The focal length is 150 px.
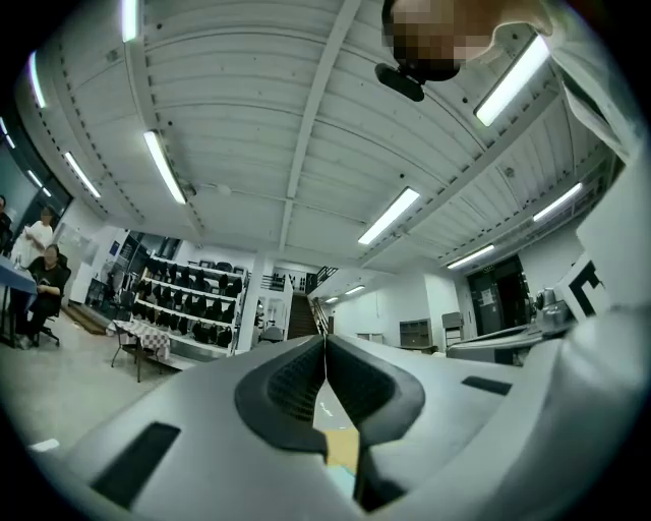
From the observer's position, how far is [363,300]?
560.2 cm

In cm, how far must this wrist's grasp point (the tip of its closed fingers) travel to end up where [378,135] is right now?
200.3

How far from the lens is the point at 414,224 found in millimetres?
2476

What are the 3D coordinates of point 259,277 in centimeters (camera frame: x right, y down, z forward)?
(-136.3, 35.1, 313.2)

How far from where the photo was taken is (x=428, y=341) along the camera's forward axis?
2.844 m

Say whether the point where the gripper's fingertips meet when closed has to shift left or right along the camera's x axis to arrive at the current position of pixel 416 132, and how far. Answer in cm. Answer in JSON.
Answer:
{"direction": "right", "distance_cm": 101.6}

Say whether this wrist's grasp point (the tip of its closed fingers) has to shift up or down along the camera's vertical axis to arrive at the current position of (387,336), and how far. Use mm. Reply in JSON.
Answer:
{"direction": "down", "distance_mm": 2198}

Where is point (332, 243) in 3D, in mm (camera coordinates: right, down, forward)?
(185, -391, 3491)

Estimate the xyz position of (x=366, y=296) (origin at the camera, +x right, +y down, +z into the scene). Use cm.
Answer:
(157.2, 132.2, 549.1)

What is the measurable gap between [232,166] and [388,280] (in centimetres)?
480.8

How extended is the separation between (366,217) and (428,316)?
8.984ft

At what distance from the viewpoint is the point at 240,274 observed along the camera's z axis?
253.7 cm

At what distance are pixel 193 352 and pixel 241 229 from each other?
273.3cm

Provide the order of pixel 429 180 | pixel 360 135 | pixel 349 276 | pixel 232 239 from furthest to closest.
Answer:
pixel 349 276
pixel 232 239
pixel 429 180
pixel 360 135

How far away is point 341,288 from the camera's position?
6.146 meters

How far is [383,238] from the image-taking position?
125.50 inches

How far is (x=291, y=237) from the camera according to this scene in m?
3.322

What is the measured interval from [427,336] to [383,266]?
222.2cm

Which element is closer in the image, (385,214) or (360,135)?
(360,135)

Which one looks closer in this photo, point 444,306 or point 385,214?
point 385,214

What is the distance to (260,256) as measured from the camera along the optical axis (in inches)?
129.80

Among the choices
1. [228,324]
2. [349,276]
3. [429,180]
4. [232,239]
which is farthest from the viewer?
[349,276]

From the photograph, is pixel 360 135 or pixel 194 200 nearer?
pixel 360 135

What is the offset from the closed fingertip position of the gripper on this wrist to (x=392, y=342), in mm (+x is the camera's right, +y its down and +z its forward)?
(1930, 2273, 3776)

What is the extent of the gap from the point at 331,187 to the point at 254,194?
1.219 meters

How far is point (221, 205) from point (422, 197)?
3.441 metres

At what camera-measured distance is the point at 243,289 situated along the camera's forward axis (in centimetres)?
268.0
